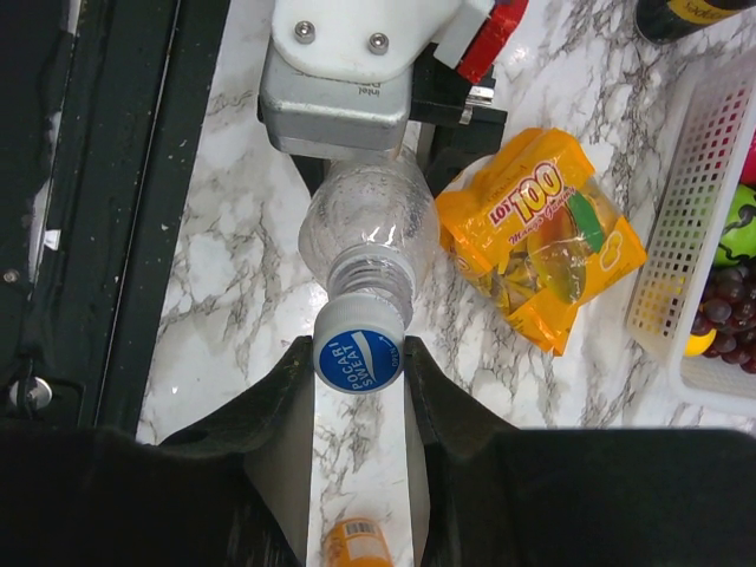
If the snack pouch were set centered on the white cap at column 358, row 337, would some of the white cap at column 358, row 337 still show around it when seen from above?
no

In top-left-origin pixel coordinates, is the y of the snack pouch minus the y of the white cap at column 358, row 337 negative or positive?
negative

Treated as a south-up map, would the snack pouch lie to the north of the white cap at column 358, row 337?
no

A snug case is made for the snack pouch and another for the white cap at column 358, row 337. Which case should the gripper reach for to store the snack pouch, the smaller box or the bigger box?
the bigger box

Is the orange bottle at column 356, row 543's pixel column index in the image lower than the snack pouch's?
yes

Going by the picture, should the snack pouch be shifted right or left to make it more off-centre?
right

